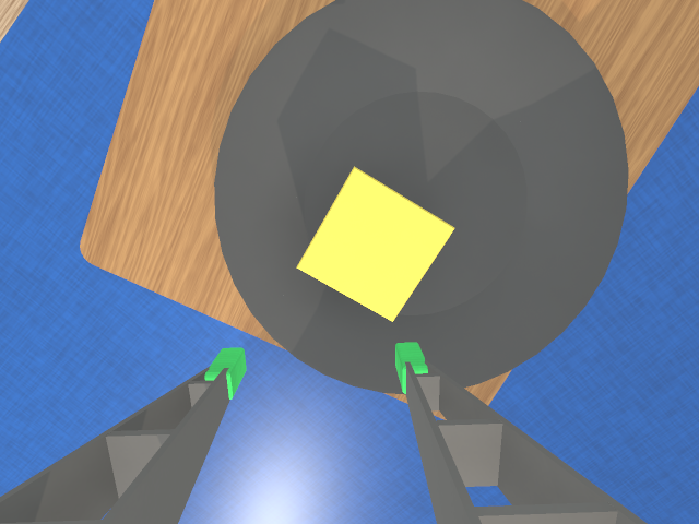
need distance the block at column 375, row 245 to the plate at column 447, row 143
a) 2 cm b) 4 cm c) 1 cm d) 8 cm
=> d
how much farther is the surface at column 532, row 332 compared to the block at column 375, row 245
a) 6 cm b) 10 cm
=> a
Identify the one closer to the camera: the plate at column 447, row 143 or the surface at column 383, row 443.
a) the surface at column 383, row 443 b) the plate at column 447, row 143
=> b
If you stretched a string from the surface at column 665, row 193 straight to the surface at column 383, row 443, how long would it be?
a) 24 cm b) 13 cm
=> a
